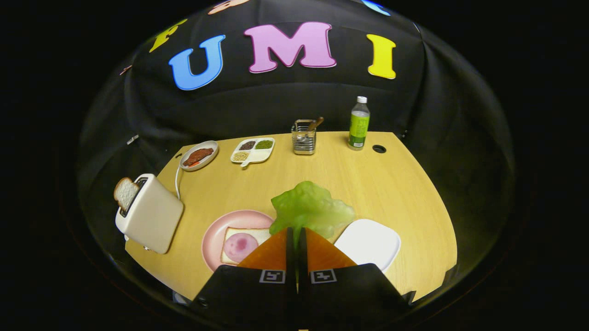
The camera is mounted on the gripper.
The camera depth at the green-labelled bottle at 358,124 is 437mm.
From the image, the width of the metal utensil holder at 303,136 is estimated at 77mm.
The round pink ham slice at 239,247 lies at roughly 238mm from the camera.
Of the pair the wooden table at 391,184 and the white tray at 370,242, the one farther out is the wooden table.
As for the metal utensil holder at 303,136 and the pink plate at 212,236, the farther away is the metal utensil holder.
